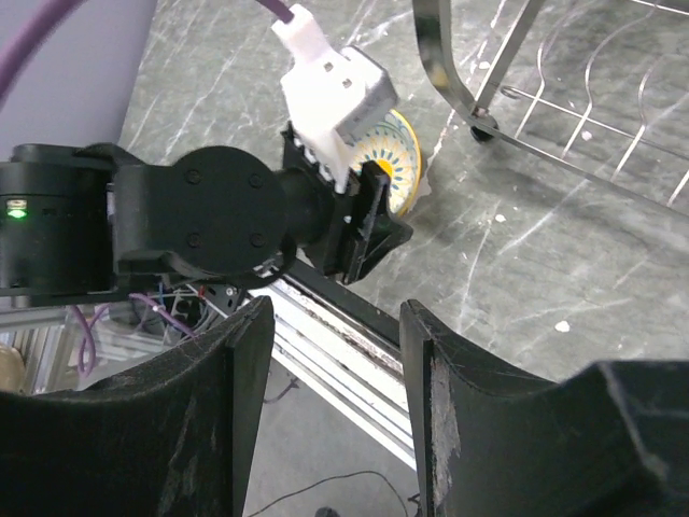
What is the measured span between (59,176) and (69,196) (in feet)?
0.034

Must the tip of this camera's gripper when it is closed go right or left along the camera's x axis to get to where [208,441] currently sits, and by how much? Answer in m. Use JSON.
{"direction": "left", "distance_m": 0.024}

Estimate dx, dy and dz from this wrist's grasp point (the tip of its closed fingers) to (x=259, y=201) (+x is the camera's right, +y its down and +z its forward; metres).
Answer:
(-0.040, -0.041, 0.046)

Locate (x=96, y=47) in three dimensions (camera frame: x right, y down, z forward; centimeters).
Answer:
(-37.8, -30.6, 61.8)

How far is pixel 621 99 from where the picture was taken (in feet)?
1.099

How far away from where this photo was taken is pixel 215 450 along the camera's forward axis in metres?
0.083

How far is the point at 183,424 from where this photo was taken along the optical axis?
0.219 ft

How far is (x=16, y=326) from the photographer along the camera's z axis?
688mm

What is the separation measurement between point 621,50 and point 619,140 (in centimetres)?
7.2

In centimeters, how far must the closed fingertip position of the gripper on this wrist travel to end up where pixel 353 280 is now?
17.2

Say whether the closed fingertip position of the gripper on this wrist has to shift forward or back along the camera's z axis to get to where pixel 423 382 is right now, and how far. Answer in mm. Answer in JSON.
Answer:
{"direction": "back", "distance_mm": 50}

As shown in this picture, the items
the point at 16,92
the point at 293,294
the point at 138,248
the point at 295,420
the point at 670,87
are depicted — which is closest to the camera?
the point at 138,248

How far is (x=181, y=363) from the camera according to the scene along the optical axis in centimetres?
8.7

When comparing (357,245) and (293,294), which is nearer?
(357,245)

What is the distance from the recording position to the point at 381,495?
1274mm

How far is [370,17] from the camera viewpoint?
0.447 meters

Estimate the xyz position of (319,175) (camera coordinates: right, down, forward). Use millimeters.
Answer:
(-22, -52, 274)

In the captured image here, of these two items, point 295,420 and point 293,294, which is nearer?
point 293,294

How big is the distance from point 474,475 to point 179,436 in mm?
46

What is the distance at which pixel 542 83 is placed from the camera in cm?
36.4

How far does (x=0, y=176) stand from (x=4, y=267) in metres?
0.043

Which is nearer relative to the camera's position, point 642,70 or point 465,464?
point 465,464

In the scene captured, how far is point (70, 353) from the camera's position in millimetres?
787

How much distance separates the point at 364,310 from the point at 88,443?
0.413 metres

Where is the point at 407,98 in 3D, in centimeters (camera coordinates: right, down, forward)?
(5.5, -15.8, 42.6)

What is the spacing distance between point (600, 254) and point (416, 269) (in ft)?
0.526

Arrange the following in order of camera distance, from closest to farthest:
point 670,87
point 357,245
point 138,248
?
point 138,248 → point 357,245 → point 670,87
